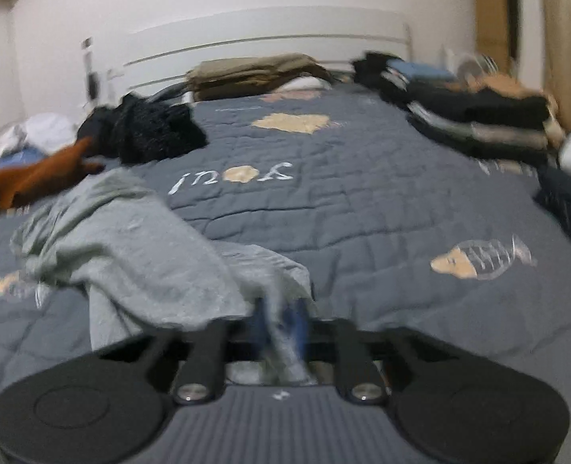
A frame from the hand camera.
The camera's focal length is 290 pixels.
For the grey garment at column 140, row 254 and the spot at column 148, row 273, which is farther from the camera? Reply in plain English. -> From the camera's viewpoint, the farther of the grey garment at column 140, row 254 and the spot at column 148, row 273 is the grey garment at column 140, row 254.
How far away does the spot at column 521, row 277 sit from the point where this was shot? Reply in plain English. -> The range from the camera to the spot at column 521, row 277 is 23 centimetres.
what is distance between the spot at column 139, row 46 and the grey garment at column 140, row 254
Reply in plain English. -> A string stretched from the spot at column 139, row 46 to the grey garment at column 140, row 254 would measure 181 centimetres.
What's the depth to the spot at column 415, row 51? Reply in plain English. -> In this image, the depth of the spot at column 415, row 51 is roughly 146 centimetres.
